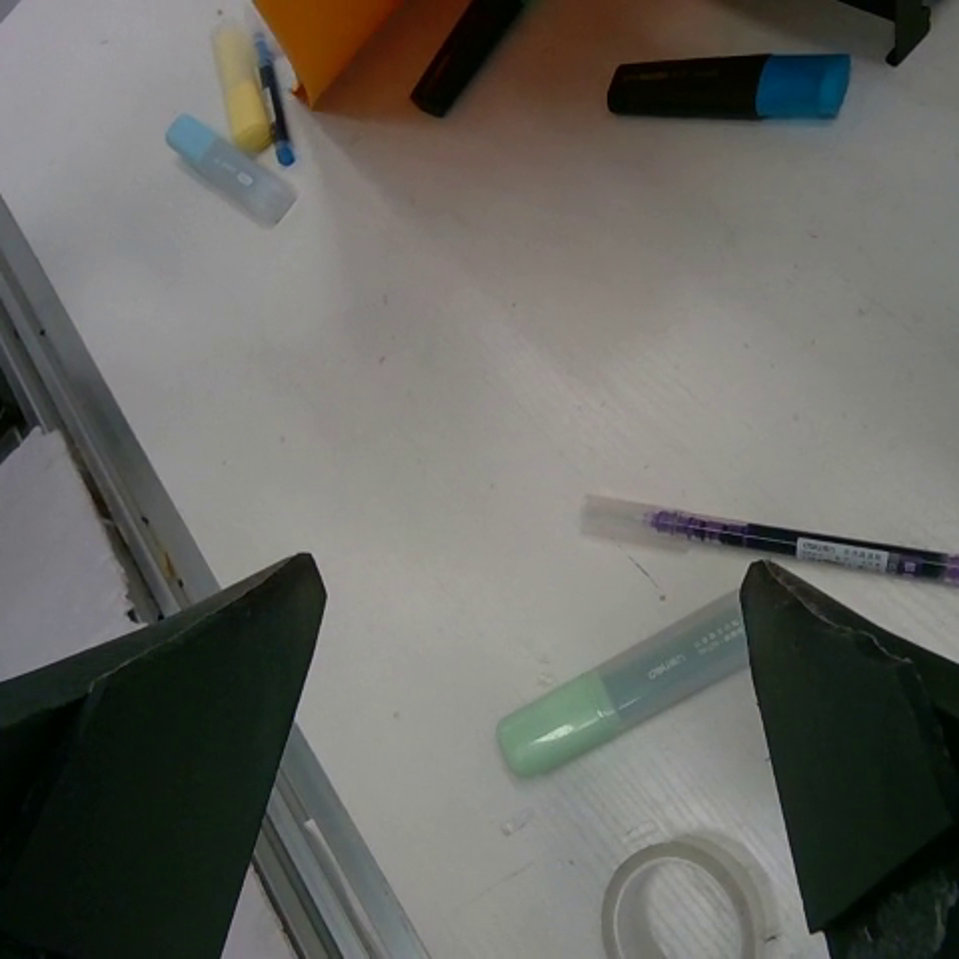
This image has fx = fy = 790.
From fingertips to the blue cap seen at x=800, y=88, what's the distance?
~265 millimeters
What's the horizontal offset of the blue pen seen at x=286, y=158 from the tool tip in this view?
Left 157 millimeters
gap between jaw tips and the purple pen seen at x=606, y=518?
~164 millimeters
